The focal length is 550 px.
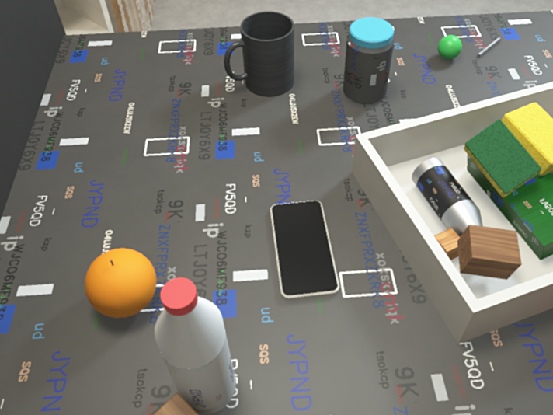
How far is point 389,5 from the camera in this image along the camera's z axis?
2.74 meters

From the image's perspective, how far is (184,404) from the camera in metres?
0.57

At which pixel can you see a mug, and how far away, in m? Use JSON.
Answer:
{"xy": [267, 55], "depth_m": 0.886}

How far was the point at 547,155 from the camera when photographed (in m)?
0.72

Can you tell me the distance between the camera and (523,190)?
73.8cm

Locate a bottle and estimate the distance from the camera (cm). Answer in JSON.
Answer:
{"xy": [195, 347], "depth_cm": 49.5}

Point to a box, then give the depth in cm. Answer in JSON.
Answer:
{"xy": [544, 210], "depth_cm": 71.3}

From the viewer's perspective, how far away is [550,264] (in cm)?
71.2

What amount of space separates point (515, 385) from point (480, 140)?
312 millimetres

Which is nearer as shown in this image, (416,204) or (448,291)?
(448,291)

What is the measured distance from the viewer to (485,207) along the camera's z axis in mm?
777

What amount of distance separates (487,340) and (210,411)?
33.1 centimetres

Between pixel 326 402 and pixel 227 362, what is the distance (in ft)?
0.43

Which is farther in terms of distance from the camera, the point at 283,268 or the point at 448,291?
the point at 283,268

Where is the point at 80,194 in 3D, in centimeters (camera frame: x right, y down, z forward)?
(-28.9, -1.9, 81.8)

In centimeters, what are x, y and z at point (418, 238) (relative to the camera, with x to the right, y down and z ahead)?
(17.4, 3.8, 67.3)

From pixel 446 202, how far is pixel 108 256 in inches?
17.15

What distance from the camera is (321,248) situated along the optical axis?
73.3 cm

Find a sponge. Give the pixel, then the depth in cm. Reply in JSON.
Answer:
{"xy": [542, 137], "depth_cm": 73.4}

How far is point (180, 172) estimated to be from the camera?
842 mm
